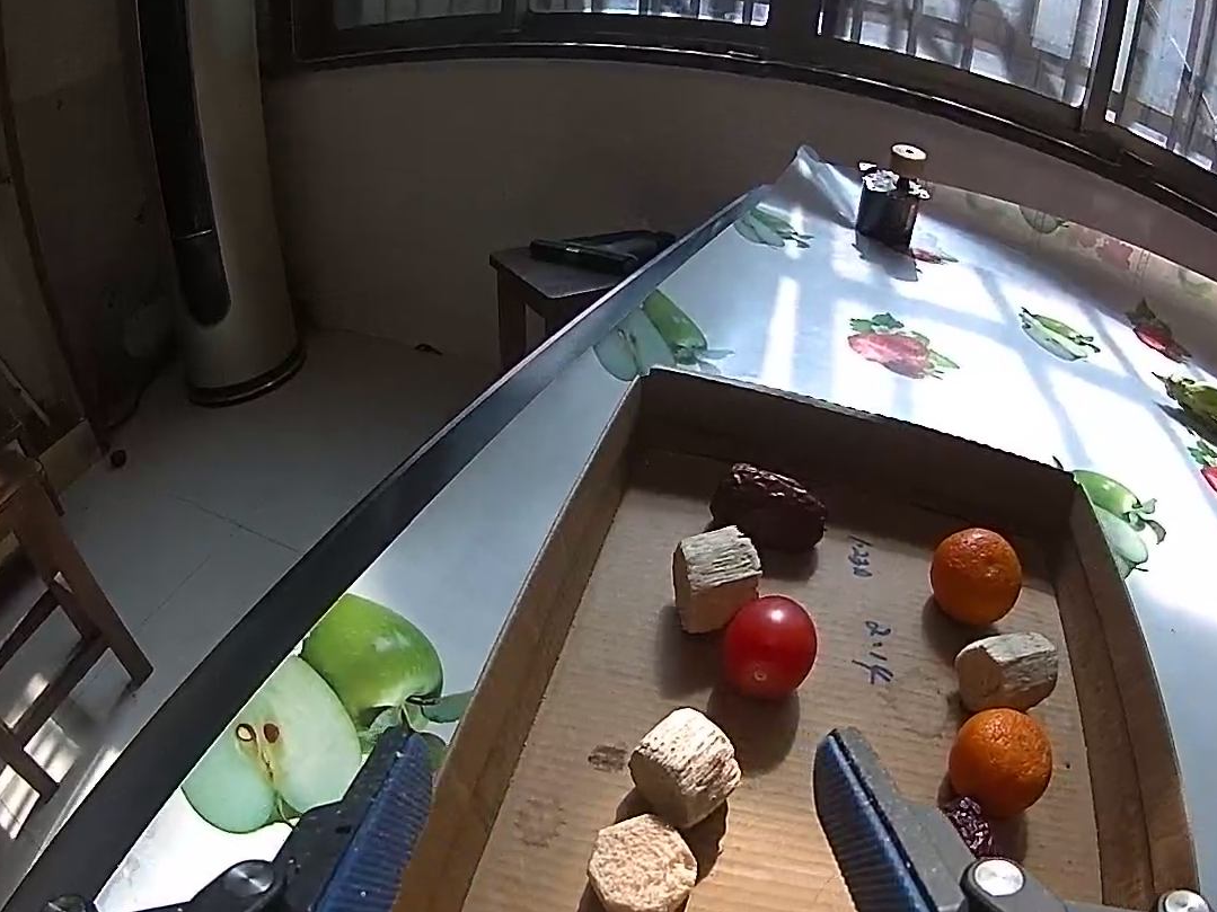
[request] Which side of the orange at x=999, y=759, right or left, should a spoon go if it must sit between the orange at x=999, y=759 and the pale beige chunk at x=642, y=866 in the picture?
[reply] Left
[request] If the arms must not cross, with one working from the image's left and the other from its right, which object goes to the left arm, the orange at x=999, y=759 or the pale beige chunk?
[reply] The pale beige chunk
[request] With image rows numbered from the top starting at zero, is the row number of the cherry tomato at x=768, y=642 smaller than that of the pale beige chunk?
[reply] Yes
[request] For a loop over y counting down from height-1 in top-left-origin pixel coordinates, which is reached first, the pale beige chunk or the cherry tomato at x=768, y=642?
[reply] The pale beige chunk
